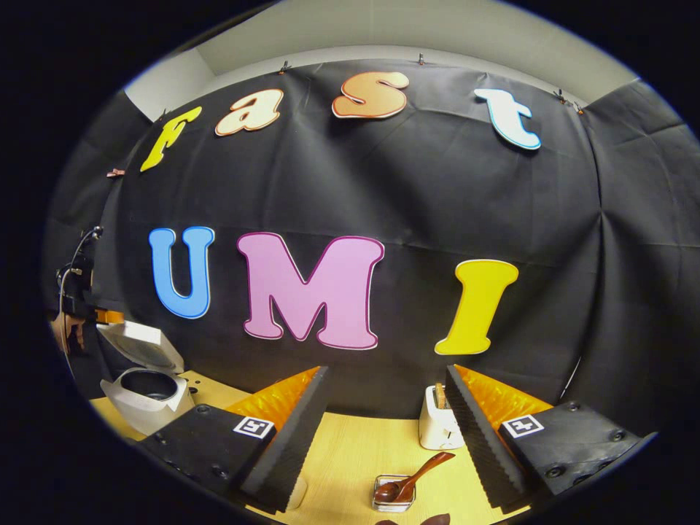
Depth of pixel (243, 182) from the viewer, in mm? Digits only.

523

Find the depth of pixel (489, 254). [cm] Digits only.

48.2

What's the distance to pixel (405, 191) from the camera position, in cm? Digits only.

50.0

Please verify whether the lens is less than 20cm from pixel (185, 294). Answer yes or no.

no

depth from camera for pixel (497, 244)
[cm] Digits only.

47.5

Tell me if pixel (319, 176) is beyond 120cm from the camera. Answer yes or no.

no

